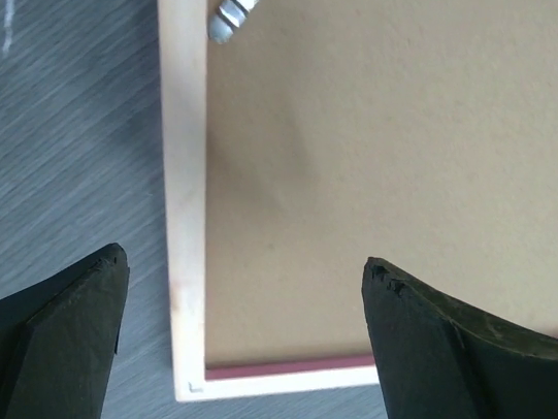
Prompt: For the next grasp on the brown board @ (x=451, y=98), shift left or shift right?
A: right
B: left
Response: A: right

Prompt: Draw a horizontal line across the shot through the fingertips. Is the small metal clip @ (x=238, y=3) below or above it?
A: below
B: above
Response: B: above

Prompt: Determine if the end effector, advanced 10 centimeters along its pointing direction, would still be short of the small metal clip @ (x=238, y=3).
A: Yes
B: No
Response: B: No

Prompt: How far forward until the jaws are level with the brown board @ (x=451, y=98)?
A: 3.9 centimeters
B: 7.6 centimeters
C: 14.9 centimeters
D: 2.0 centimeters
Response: B: 7.6 centimeters

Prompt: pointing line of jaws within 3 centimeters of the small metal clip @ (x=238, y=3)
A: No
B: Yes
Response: A: No

